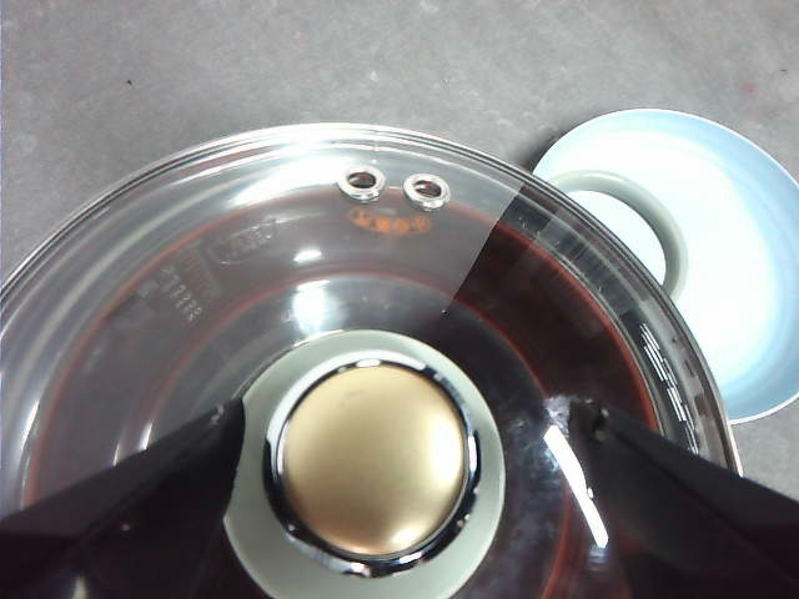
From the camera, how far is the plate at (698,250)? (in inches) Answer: 14.4
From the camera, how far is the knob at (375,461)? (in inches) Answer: 4.6
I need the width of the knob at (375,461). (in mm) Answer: 39
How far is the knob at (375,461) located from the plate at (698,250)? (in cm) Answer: 32.1
